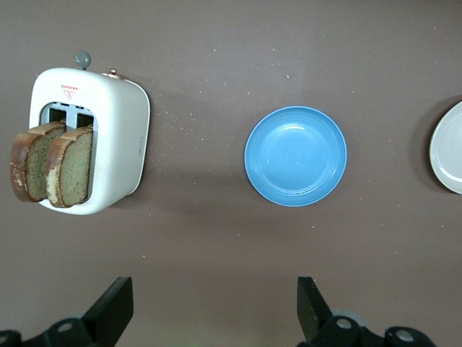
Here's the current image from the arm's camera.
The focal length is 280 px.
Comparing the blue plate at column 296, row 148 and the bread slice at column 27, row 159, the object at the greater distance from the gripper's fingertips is the blue plate.
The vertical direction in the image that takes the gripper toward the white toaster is up.
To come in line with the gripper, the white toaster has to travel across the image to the right.
